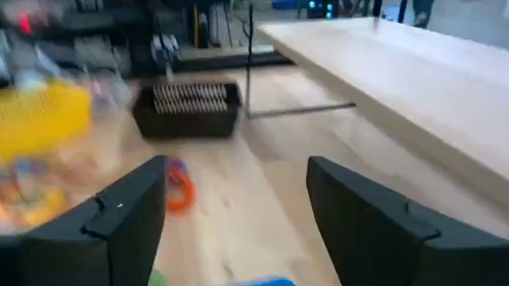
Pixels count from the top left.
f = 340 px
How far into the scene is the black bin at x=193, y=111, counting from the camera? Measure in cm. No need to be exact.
Approximately 46 centimetres.
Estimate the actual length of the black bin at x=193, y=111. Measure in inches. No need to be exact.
Approximately 6 inches.
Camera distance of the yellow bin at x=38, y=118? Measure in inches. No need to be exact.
Approximately 18 inches.
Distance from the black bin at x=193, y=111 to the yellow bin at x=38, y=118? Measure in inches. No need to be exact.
Approximately 8 inches.
